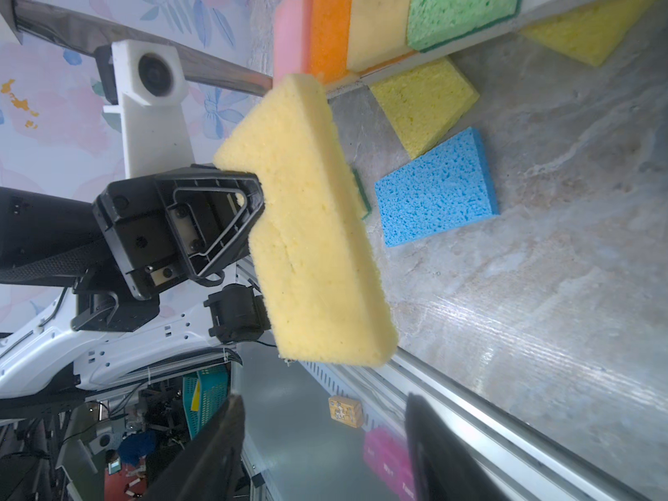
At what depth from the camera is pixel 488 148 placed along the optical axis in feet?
0.848

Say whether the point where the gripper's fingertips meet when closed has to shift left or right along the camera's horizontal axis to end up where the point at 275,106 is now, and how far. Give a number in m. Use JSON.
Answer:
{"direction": "left", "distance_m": 0.024}

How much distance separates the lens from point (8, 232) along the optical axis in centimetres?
17.4

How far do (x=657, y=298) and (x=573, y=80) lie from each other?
0.493 ft

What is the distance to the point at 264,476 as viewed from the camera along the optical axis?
698mm

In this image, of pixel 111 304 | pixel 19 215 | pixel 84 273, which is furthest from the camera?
pixel 111 304

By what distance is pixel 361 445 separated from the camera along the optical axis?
406 millimetres

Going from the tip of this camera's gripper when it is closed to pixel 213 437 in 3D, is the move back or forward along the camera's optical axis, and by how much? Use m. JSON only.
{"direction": "back", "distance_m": 0.022}

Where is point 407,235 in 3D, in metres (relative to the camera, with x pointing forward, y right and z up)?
(0.313, 0.080, 0.015)

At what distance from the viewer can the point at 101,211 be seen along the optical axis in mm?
165

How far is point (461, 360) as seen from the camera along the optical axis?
0.287 m

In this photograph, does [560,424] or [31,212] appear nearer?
[31,212]

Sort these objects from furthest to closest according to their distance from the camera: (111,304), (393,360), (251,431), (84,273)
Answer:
(251,431)
(393,360)
(111,304)
(84,273)

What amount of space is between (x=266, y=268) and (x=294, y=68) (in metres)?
0.275

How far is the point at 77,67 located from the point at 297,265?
2.261ft

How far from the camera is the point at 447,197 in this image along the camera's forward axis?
275 mm

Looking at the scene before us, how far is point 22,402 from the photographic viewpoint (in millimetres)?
339

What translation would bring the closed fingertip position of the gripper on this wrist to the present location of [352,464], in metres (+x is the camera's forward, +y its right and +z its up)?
(0.328, 0.028, -0.250)

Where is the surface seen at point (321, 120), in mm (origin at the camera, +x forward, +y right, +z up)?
(118, -6, 51)

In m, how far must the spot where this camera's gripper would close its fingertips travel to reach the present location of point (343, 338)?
0.040

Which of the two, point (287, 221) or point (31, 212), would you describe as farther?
point (31, 212)

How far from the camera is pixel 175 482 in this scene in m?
0.060

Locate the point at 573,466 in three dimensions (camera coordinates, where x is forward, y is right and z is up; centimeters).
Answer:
(22.0, 18.4, -15.5)

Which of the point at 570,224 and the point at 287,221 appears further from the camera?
the point at 570,224

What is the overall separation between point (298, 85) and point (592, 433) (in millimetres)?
295

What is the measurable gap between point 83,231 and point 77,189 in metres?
0.487

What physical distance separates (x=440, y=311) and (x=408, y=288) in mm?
45
